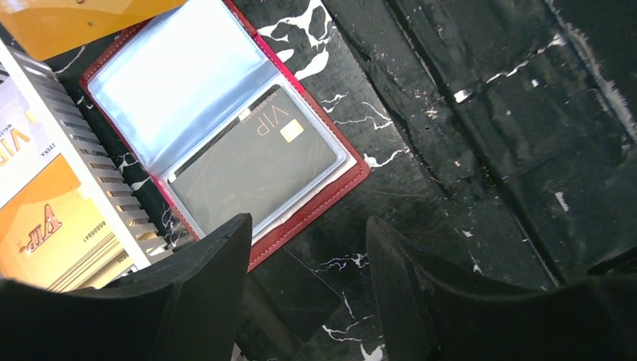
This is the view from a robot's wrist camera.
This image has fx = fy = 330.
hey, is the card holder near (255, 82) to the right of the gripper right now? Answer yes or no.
No.
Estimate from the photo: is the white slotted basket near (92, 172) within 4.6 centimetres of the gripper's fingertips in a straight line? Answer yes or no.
No.
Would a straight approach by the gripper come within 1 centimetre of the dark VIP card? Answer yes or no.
No.
